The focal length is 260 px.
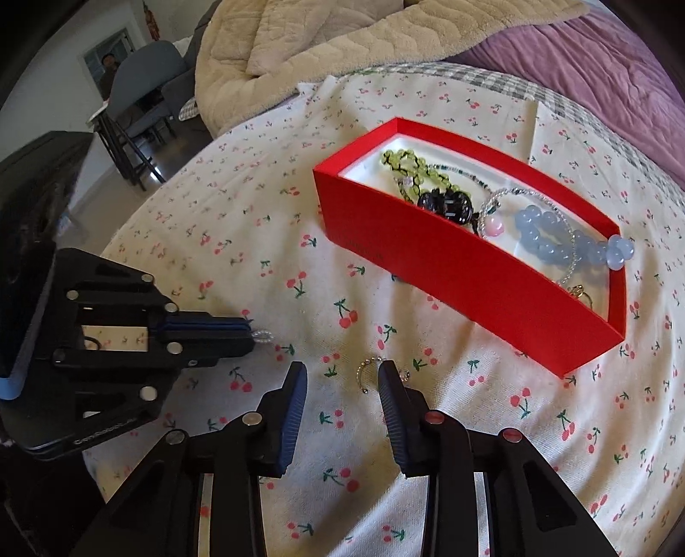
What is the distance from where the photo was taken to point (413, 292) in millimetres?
152

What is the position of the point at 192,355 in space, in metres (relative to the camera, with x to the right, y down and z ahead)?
(-0.073, 0.026, 0.111)

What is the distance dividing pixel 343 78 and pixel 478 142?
1.106ft

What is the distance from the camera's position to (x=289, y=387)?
0.099 m

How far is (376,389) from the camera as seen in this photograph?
13.0 cm

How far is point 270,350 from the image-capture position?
0.147 m

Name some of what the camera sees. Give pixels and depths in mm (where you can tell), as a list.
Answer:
- cherry-print cloth (240, 223): 212 mm
- small silver beaded ring (367, 372)
- red box (463, 274): 117 mm

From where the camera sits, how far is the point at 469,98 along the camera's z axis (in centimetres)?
22.3

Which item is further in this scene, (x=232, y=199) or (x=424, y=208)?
(x=232, y=199)

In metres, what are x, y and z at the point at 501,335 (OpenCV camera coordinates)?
(0.087, 0.019, 0.126)

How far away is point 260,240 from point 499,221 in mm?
165

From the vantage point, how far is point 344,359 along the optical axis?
13.9cm

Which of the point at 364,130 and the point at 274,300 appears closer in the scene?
the point at 274,300

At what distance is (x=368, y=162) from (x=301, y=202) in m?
0.072

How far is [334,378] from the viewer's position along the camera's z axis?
0.135 m

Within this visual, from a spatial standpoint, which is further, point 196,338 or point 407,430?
point 196,338

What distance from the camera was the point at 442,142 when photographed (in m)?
0.151

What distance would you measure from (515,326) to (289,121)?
0.427 meters
